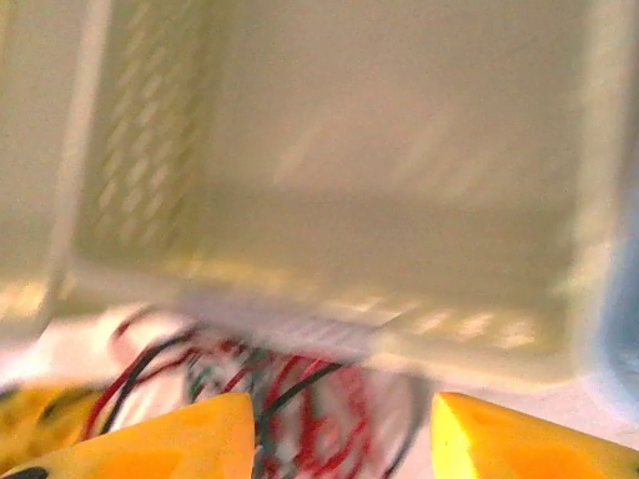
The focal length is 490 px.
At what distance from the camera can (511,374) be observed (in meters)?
0.140

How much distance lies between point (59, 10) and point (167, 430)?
14.79 inches

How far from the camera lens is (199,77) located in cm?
27.5

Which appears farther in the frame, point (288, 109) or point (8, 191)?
point (8, 191)

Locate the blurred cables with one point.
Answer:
(303,407)

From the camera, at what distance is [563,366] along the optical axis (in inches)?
5.32

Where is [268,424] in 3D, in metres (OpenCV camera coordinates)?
(-0.026, 0.096, 0.256)

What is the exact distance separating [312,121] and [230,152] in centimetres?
5.3

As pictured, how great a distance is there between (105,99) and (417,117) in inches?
5.75

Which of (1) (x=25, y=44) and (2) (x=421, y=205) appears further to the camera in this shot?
(1) (x=25, y=44)

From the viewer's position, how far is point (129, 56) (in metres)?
0.231

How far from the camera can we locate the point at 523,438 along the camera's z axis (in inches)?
2.78

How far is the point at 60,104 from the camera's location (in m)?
0.343

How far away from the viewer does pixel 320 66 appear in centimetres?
26.5

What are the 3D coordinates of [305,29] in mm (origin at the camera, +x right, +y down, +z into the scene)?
(-8, -117, 271)

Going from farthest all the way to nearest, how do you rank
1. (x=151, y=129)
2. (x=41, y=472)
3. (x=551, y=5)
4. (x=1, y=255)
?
(x=1, y=255) → (x=151, y=129) → (x=551, y=5) → (x=41, y=472)

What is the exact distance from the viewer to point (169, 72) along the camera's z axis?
25.5 centimetres

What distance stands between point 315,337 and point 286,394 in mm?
103
